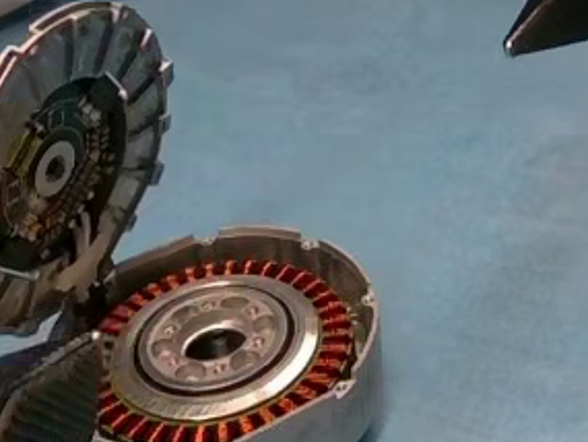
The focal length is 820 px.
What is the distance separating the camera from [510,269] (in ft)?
0.918

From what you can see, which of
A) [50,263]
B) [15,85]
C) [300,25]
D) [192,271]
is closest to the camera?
[15,85]

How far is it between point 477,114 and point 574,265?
0.120 meters

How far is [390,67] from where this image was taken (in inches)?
16.96

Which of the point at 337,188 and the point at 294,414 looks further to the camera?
the point at 337,188

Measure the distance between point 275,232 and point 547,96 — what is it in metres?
0.192

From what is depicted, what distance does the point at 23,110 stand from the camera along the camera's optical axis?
0.597ft

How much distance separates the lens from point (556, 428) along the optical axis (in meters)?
0.223

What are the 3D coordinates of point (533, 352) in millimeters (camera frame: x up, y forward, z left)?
(-40, 246, -72)

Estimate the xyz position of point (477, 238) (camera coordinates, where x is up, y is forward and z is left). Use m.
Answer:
(-0.007, 0.298, -0.067)

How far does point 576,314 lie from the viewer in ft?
0.844

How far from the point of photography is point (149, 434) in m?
0.197

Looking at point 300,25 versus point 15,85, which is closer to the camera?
point 15,85

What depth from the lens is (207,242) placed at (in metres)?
0.259

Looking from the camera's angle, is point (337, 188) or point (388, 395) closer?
point (388, 395)

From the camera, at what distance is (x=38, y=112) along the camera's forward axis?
18.8 centimetres

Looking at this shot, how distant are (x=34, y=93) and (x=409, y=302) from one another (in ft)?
0.471

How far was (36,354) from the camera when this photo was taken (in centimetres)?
9.1

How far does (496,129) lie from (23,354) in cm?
30.4

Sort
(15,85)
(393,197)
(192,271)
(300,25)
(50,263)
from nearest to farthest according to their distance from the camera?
(15,85) → (50,263) → (192,271) → (393,197) → (300,25)

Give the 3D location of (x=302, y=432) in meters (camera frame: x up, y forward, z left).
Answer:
(-0.051, 0.194, -0.002)

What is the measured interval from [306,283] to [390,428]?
0.156 feet

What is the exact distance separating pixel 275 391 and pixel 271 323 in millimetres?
26
